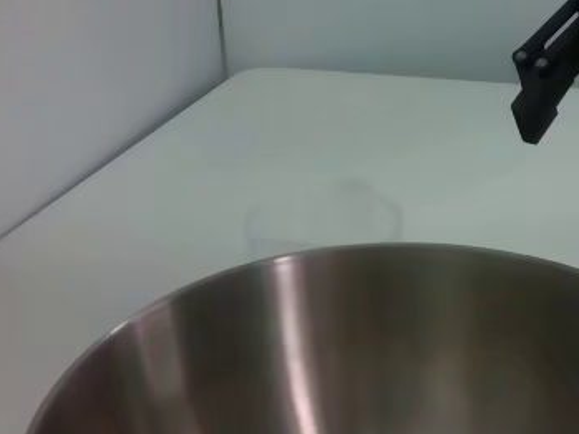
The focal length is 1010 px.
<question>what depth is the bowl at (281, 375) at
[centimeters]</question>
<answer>39.3 cm.</answer>
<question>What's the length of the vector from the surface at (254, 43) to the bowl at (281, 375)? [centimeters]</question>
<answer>56.9 cm.</answer>
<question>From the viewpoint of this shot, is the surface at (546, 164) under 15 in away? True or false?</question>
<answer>False.</answer>
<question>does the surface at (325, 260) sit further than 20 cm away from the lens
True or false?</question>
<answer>True.</answer>
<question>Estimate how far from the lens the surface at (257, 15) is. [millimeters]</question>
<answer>903 mm.</answer>
